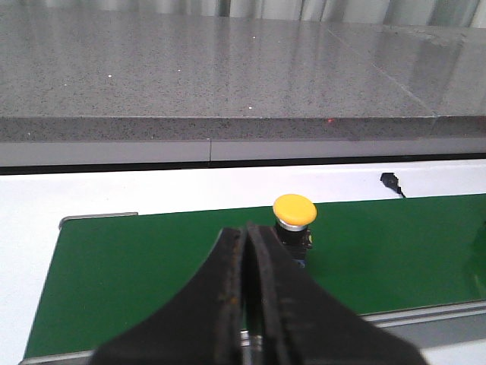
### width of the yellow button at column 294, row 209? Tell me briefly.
The yellow button at column 294, row 209: about 3.8 cm.

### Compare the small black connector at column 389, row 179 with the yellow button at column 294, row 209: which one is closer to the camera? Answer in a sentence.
The yellow button is in front.

